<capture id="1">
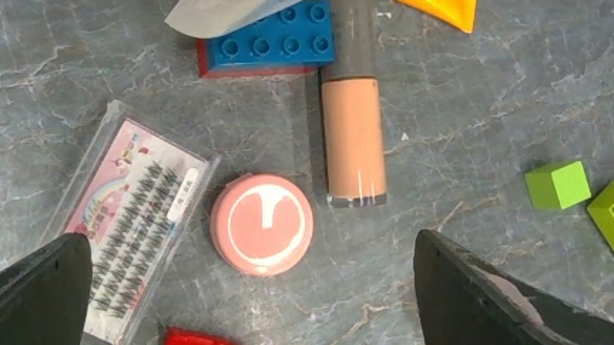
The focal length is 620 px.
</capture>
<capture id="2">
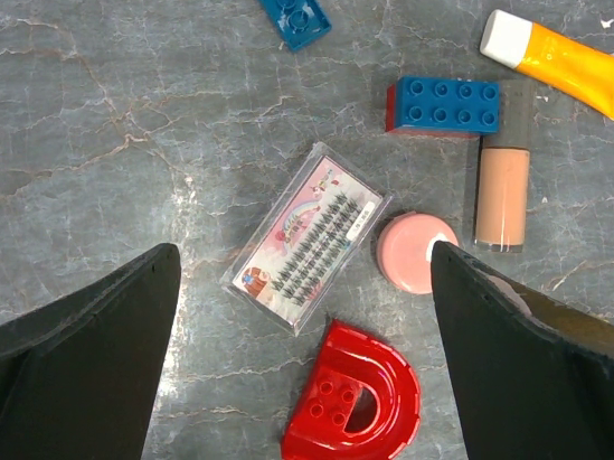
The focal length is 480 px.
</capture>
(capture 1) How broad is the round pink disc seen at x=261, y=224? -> ~0.057 metres.
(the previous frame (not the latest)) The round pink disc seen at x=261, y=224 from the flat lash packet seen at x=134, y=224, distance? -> ~0.067 metres.
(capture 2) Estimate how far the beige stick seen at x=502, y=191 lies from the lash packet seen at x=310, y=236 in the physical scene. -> ~0.133 metres.
